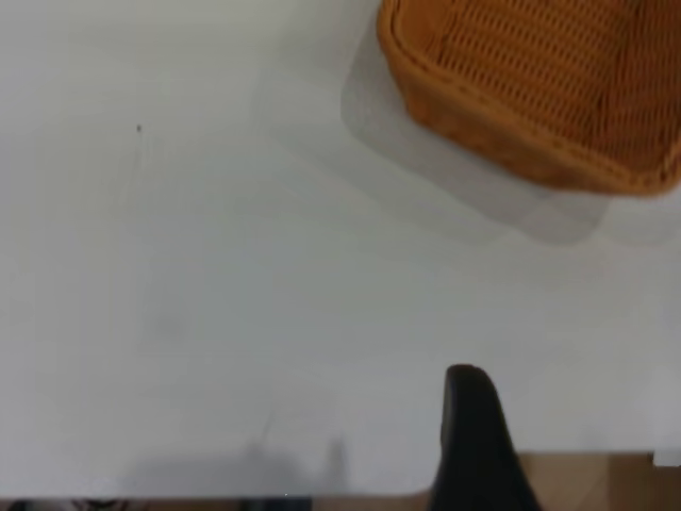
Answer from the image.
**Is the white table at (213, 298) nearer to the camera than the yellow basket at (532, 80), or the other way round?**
white table

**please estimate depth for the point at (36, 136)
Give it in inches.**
16.9

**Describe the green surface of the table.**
The table's surface is white, not green.

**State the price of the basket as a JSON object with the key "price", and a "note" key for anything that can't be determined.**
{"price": null, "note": "The price can't be told from the photo."}

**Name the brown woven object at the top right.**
A wicker-style basket

